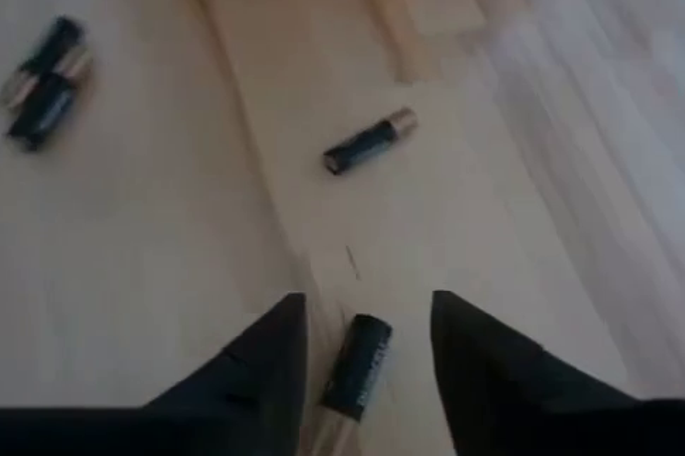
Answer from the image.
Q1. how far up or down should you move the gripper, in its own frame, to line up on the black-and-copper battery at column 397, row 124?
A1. The gripper should go 1.2 in up.

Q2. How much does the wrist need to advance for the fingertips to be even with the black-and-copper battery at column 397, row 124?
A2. 3.7 in in the pointing direction.

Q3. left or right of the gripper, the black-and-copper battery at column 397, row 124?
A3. Looks like right.

